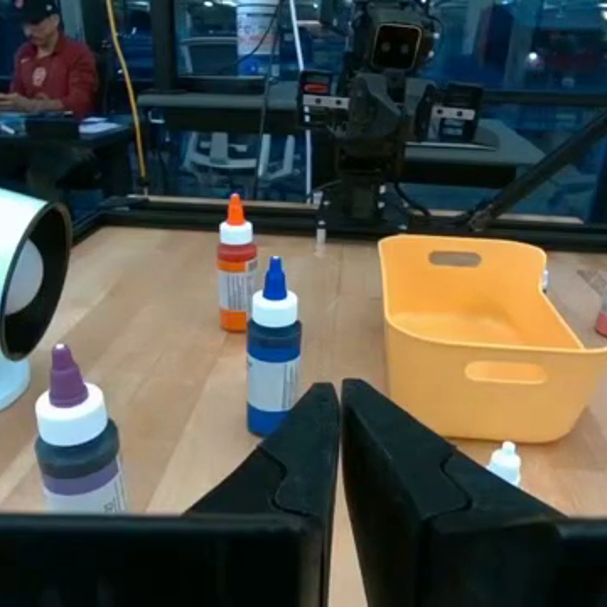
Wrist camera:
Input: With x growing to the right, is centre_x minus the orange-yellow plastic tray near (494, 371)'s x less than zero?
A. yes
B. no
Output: A
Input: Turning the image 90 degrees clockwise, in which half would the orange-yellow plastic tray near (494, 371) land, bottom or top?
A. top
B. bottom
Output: B
